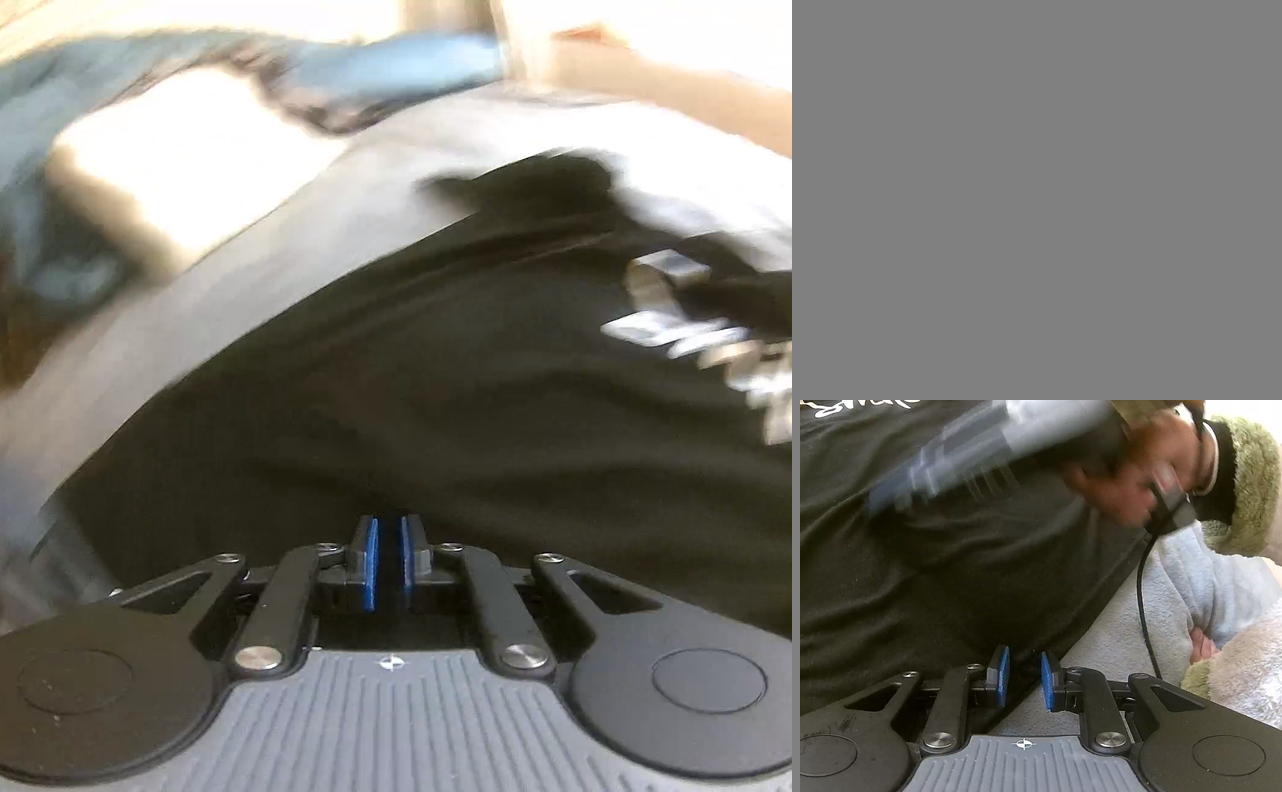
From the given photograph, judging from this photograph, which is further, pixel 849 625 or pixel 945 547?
pixel 945 547

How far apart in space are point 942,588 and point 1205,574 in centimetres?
31.4

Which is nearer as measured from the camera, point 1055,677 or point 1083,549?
point 1055,677

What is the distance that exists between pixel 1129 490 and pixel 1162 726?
0.390 feet

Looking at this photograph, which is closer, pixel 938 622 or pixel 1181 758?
pixel 1181 758

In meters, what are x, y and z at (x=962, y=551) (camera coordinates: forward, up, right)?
(0.174, 0.028, -0.049)

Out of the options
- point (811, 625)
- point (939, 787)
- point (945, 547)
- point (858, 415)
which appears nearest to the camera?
point (939, 787)

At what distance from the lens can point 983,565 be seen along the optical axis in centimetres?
17.6

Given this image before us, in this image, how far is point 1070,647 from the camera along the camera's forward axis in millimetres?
181

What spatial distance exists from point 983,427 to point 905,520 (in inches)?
3.74

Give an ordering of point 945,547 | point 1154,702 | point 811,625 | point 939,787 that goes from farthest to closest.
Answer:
point 945,547
point 811,625
point 1154,702
point 939,787

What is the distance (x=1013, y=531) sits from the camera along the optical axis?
0.20 metres

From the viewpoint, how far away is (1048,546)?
0.21 metres

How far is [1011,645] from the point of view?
0.16 metres

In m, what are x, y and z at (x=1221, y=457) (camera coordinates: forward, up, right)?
(0.151, 0.093, 0.126)

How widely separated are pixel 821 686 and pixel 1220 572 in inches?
17.39

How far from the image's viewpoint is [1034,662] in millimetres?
160

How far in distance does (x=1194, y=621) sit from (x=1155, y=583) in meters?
0.07

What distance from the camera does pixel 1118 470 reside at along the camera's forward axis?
0.434 ft

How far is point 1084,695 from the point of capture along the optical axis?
88 millimetres

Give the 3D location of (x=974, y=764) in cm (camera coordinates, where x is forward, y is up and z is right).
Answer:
(5.4, -3.7, -1.4)

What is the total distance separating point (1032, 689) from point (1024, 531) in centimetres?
11.5

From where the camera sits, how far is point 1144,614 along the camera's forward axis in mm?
231
